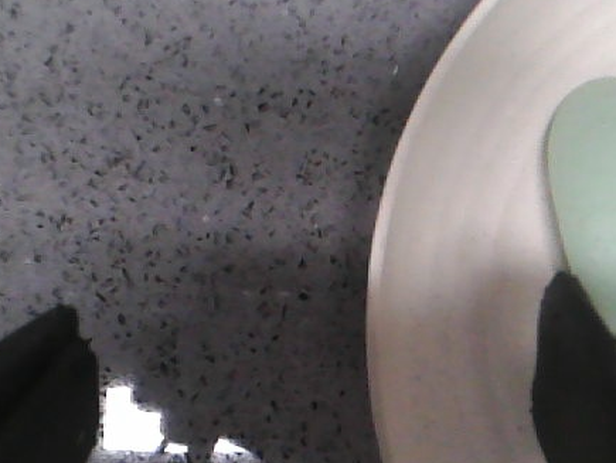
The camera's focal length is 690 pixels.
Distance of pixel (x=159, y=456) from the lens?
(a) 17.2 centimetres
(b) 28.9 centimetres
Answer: (a)
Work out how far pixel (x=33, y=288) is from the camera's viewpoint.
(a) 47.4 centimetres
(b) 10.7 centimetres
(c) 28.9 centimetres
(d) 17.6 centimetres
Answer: (d)
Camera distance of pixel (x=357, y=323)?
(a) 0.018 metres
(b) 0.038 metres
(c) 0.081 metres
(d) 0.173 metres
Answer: (d)
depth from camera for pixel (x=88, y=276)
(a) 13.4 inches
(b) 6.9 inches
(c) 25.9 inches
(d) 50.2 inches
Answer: (b)
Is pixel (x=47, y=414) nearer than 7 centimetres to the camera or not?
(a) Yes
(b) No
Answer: (b)
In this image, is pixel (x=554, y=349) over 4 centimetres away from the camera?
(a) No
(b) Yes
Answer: (b)
